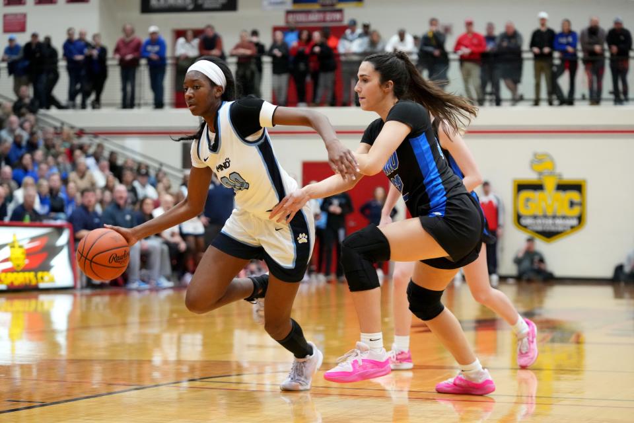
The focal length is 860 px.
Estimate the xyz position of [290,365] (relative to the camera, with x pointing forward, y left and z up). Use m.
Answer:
(6.24, 0.19, -1.11)

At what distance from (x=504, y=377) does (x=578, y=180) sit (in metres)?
13.9

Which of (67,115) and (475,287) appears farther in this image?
(67,115)

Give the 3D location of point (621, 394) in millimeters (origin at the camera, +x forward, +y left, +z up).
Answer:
(5059, -1791, -1077)

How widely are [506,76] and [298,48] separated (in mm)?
4630

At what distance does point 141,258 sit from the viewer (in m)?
14.8

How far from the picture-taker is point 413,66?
16.2 feet

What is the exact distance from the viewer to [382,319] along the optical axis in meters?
9.53

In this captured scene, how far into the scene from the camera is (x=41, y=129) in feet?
63.7

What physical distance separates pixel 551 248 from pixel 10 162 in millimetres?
11396

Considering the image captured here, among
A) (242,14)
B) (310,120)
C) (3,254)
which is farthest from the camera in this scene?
(242,14)

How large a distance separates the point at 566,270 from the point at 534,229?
1148mm

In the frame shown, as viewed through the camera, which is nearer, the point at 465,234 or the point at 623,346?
the point at 465,234

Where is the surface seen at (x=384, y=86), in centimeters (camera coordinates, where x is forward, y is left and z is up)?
(486, -38, 71)

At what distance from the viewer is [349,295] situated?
13172mm

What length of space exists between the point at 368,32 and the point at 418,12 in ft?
12.5

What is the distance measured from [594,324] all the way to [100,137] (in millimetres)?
14164

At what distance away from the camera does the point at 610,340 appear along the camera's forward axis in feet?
26.0

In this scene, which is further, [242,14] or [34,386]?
[242,14]

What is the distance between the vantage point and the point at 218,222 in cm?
1529

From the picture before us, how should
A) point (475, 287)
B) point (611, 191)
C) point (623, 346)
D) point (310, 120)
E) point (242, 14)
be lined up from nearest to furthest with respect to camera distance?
1. point (310, 120)
2. point (475, 287)
3. point (623, 346)
4. point (611, 191)
5. point (242, 14)

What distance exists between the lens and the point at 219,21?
78.5 feet

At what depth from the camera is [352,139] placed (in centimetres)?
1931
